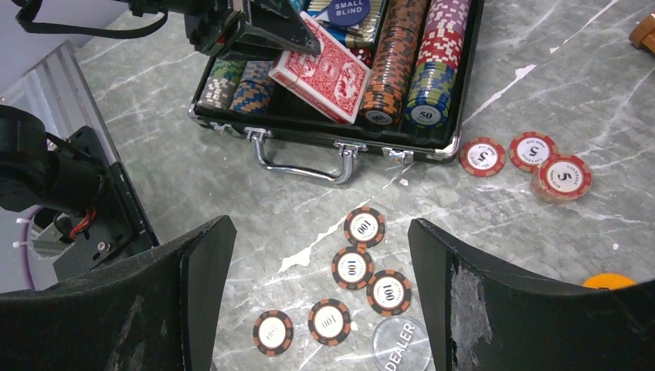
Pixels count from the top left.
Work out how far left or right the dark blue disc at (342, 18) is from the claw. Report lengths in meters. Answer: Right by 0.014 meters.
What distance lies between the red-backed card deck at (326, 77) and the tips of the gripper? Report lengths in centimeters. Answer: Approximately 19.5 centimeters.
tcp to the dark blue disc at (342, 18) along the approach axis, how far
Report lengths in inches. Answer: Approximately 11.4 inches.
